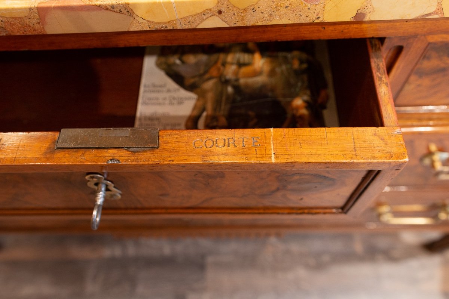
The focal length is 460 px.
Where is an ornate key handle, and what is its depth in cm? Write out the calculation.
Location: (101, 195)
Edge pixels: (95, 229), (103, 175)
Size in pixels = sqrt((103 - 95)^2 + (229 - 175)^2) = 55 px
Physical size ≈ 4.7 cm
Depth = focal length * physical size / size in pixels = 460 * 4.7 / 55 = 39.3 cm
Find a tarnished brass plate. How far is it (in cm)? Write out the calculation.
Location: (109, 137)
Edge pixels: (58, 138), (158, 137)
Size in pixels = sqrt((158 - 58)^2 + (138 - 137)^2) = 100 px
Physical size ≈ 7.9 cm
Depth = focal length * physical size / size in pixels = 460 * 7.9 / 100 = 36.3 cm
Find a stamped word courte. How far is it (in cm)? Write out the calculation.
Location: (226, 142)
Edge pixels: (192, 143), (259, 141)
Size in pixels = sqrt((259 - 192)^2 + (143 - 141)^2) = 67 px
Physical size ≈ 5.1 cm
Depth = focal length * physical size / size in pixels = 460 * 5.1 / 67 = 35.0 cm
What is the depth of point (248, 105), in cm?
52.0
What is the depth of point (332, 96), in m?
0.510
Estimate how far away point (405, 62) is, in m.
0.426
